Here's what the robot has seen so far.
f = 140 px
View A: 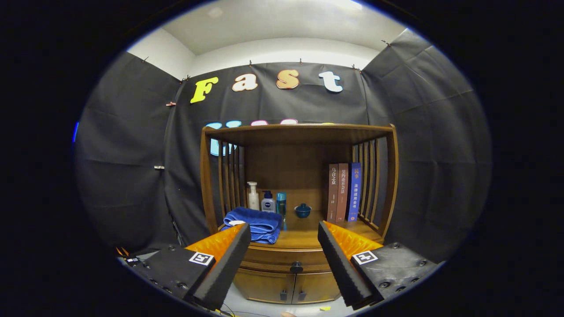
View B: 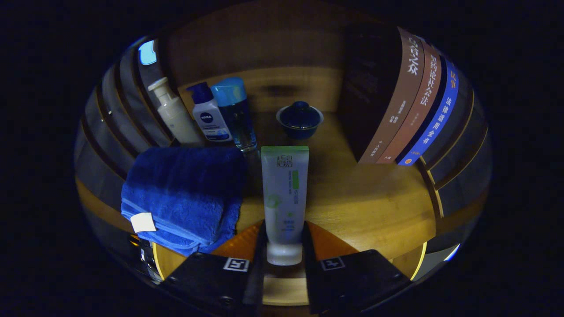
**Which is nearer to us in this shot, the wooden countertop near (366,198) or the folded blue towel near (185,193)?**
folded blue towel

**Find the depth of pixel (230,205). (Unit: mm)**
162

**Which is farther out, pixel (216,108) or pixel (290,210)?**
pixel (216,108)

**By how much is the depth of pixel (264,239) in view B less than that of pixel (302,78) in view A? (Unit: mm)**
943

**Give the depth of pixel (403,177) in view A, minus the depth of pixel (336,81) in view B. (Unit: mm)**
516

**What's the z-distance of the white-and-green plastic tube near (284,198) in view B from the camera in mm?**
107

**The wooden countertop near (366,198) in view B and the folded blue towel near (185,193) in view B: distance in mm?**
232

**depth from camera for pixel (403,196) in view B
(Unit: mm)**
169

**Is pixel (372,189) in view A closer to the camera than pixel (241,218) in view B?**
No.

